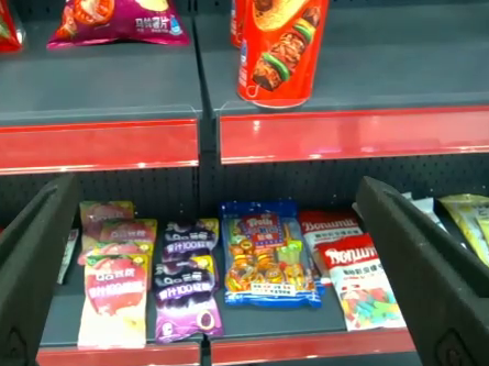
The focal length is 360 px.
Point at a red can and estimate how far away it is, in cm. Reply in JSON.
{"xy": [282, 22], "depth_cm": 25.8}
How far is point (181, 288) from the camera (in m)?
0.632
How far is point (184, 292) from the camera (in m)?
0.623
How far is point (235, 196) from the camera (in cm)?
75.8
